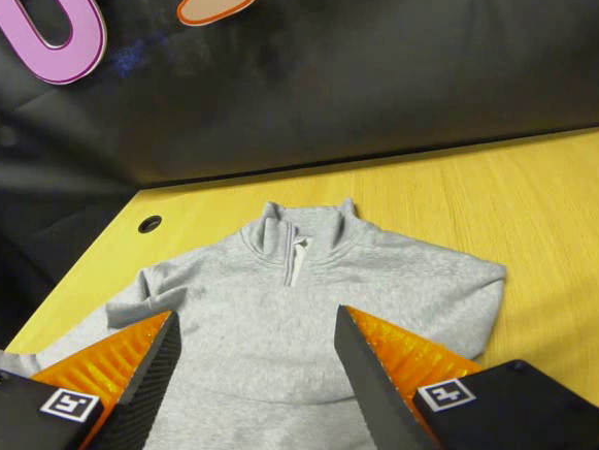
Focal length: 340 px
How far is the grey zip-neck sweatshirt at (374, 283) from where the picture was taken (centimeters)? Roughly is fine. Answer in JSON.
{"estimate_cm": 35}
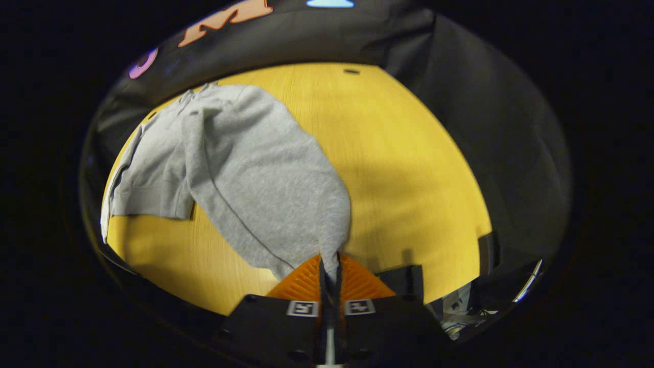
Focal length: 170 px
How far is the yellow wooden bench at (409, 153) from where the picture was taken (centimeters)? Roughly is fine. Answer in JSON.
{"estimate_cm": 22}
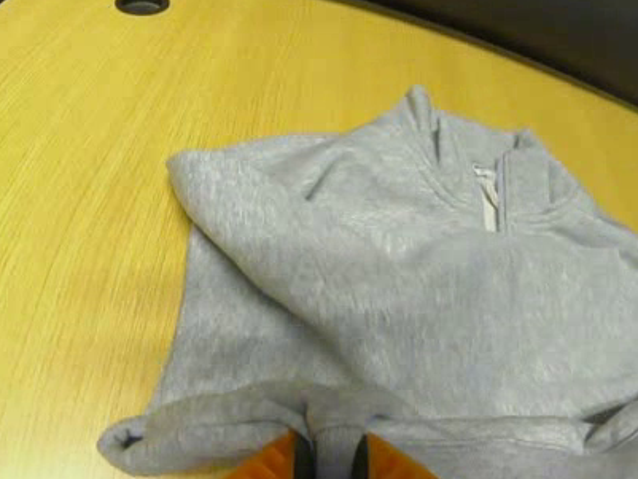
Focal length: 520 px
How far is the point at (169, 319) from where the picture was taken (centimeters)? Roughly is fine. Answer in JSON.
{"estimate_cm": 26}
